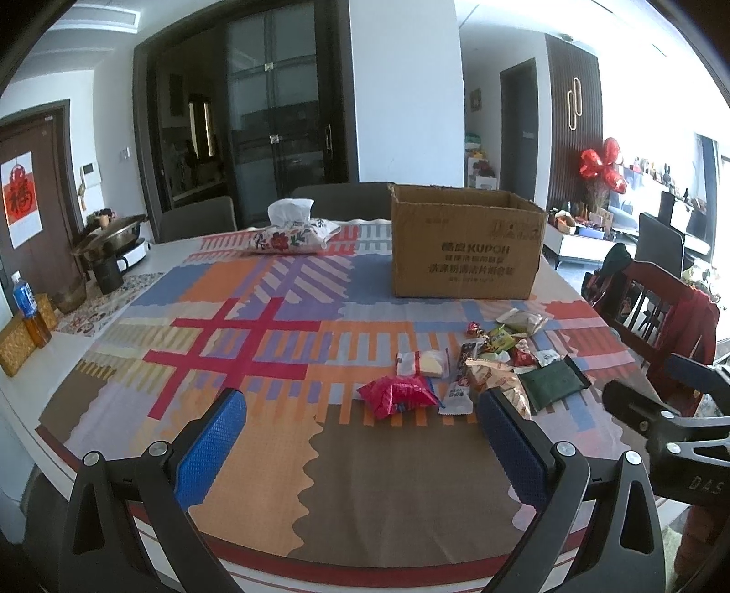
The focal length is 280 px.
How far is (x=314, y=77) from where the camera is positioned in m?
1.183

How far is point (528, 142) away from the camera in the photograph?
2.263 meters

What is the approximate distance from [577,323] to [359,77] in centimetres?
150.0

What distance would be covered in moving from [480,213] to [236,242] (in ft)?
2.088

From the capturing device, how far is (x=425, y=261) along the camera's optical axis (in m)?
0.387

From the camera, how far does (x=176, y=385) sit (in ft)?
0.947

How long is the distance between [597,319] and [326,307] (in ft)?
1.477

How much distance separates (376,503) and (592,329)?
0.397m

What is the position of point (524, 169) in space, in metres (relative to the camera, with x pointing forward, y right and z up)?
(2.491, 1.844, 1.598)

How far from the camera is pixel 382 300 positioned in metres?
0.426

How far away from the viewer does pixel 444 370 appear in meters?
0.295

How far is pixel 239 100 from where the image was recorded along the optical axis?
124.2cm

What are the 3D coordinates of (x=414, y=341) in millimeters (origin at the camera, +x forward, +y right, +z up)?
(344, 65, -39)

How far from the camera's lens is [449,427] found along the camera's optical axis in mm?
237

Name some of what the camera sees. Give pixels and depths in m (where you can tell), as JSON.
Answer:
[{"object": "red packet", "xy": [394, 395], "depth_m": 0.243}, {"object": "floral tissue pack", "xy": [294, 236], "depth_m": 0.583}, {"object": "pot", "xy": [113, 236]}, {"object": "patterned cloth", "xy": [256, 328], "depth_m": 0.381}, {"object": "dark green packet", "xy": [552, 380], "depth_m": 0.252}, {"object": "woven box", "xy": [16, 349]}]

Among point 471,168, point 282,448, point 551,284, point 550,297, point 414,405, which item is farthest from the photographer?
point 471,168

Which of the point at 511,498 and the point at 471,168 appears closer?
the point at 511,498

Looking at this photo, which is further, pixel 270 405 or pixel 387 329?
pixel 387 329
